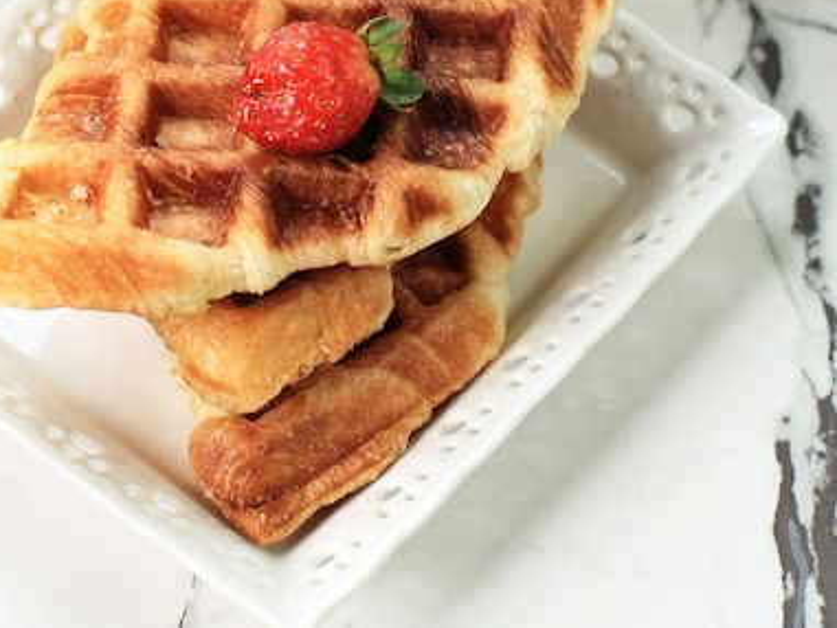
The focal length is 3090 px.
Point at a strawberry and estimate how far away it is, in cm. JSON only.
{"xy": [321, 84], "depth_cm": 59.2}
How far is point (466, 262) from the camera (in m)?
0.63
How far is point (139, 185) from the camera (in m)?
0.59
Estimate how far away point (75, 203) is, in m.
0.59
